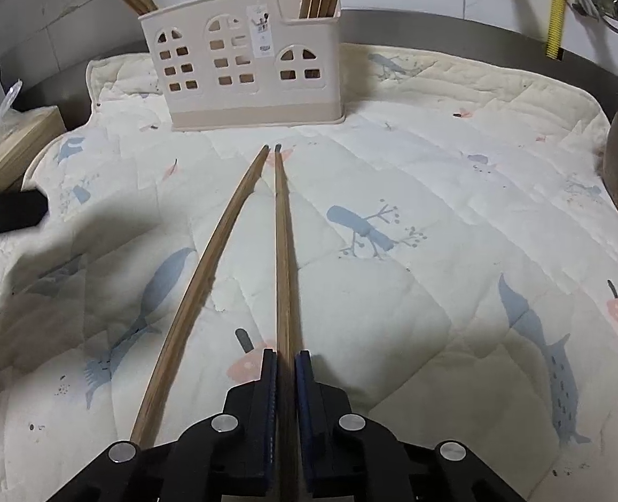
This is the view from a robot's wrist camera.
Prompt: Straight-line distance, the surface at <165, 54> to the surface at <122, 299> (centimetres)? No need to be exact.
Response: 25 centimetres

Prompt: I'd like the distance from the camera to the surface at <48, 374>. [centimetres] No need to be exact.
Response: 12 centimetres

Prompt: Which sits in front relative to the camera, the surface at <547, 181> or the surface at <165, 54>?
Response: The surface at <547, 181>

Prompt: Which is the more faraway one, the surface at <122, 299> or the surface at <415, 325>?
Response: The surface at <122, 299>

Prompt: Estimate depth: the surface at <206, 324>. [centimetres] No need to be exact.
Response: 14 centimetres

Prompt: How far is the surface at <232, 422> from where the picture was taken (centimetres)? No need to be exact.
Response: 7 centimetres

